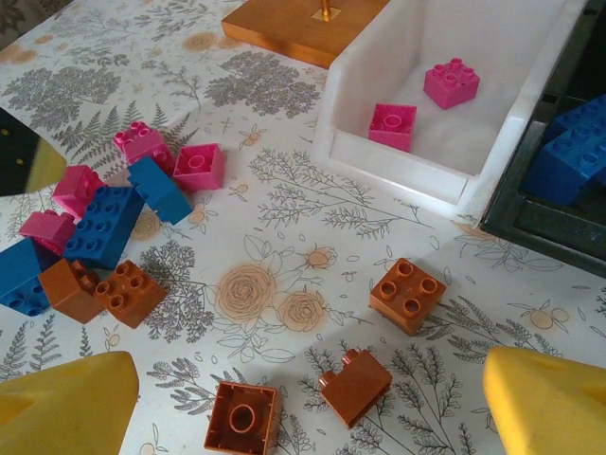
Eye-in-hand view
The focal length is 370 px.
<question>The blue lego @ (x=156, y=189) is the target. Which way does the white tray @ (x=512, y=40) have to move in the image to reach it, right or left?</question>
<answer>left</answer>
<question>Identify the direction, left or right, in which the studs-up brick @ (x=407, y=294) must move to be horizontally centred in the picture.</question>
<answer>left</answer>
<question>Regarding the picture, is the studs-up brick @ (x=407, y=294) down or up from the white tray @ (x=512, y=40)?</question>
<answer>down</answer>
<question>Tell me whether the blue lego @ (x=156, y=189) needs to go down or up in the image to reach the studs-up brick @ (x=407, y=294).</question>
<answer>down</answer>
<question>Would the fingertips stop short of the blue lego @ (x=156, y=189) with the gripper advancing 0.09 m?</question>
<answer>yes</answer>
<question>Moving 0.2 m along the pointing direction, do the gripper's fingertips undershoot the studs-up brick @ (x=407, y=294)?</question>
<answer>no</answer>
